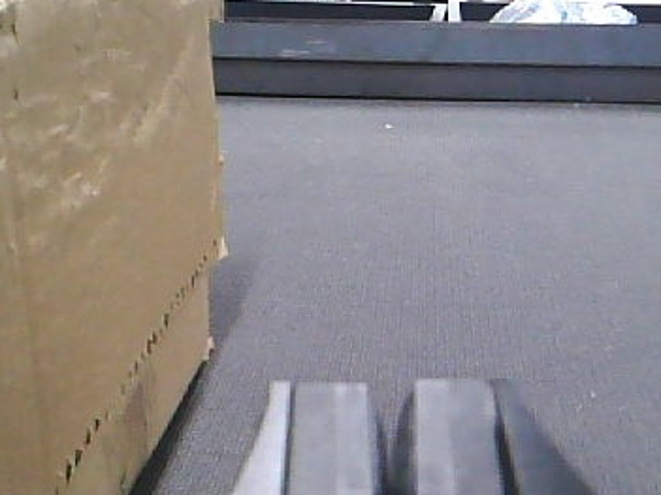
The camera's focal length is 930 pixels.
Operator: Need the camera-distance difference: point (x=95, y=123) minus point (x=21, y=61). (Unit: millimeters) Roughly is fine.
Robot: ~50mm
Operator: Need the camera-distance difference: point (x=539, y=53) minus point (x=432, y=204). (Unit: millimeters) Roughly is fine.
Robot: ~279mm
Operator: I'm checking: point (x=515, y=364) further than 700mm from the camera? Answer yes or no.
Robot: No
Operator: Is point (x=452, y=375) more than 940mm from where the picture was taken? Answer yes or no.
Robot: No
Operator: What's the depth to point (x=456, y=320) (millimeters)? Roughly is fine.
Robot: ~518mm
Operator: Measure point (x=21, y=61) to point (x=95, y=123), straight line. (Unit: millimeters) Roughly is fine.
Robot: ~51mm
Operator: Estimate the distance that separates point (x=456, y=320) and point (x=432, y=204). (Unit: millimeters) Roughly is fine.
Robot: ~188mm
